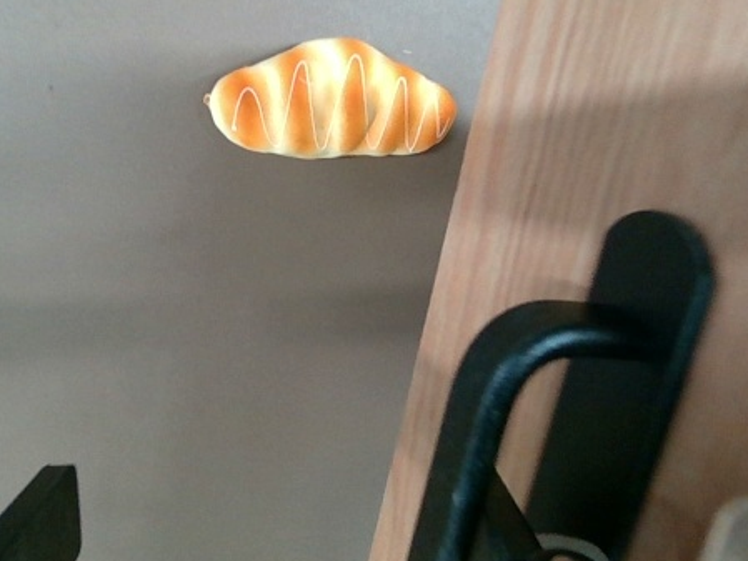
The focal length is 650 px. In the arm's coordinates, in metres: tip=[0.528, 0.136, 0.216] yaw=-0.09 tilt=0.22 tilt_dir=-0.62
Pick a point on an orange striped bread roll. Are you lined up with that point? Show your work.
Orange striped bread roll: at (327, 97)
Where the gripper would land: (214, 225)
Offset right in the picture ≈ 0.059 m
Offset up in the picture ≈ 0.074 m
Picture right, in the arm's axes = (cos(yaw), sin(yaw)) = (cos(-0.09), sin(-0.09)) = (0.996, -0.090)
Picture up, in the arm's axes = (-sin(yaw), cos(yaw)) = (0.090, 0.996)
Move = offset right * picture right + offset up * picture up = 0.059 * (0.996, -0.090) + 0.074 * (0.090, 0.996) = (0.065, 0.068) m
New position = tip + move = (0.528, 0.136) + (0.065, 0.068) = (0.593, 0.204) m
Length of the move = sqrt(0.065^2 + 0.068^2) = 0.094 m
Lined up (within 0.02 m)? 0.094 >= 0.02, so no
